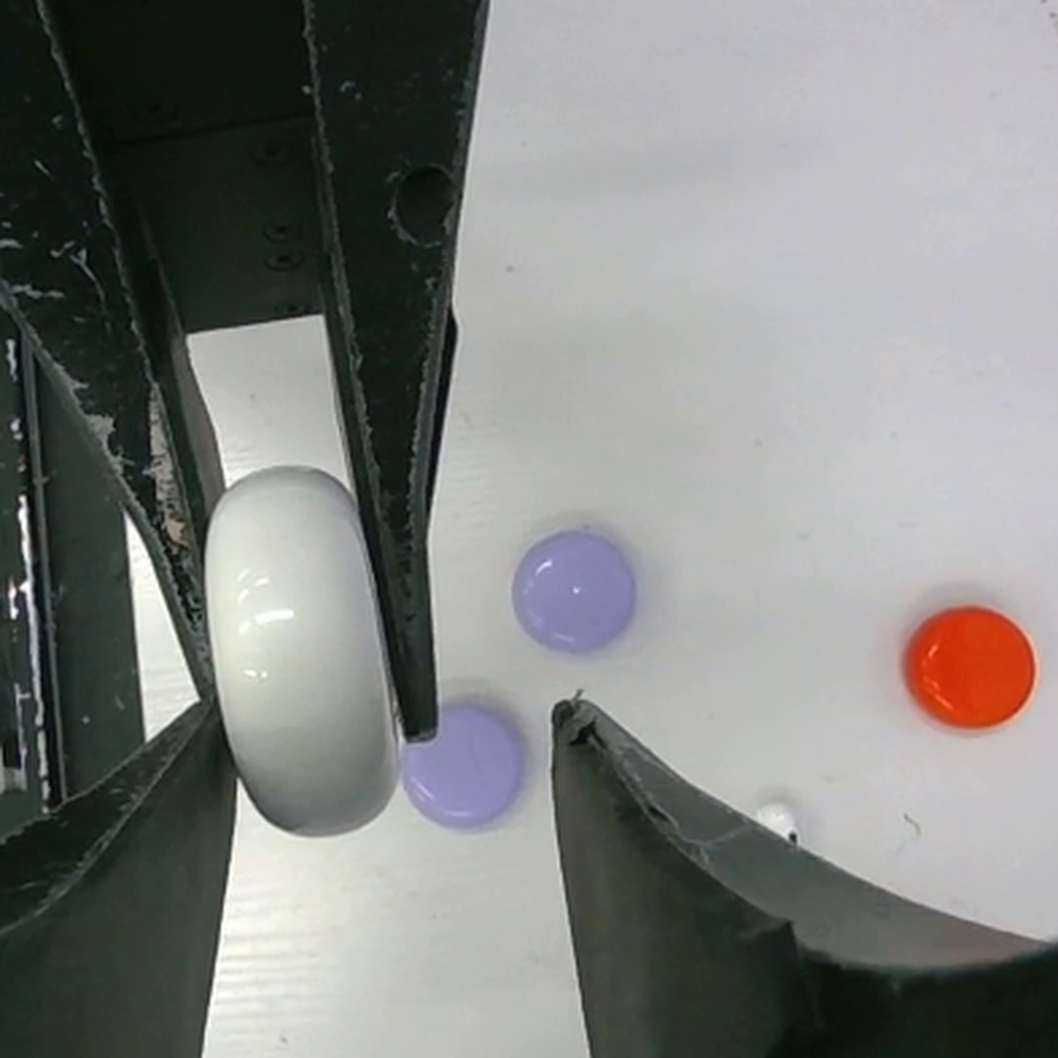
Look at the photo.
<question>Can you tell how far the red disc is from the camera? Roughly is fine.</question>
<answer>0.41 m</answer>
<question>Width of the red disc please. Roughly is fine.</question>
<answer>0.05 m</answer>
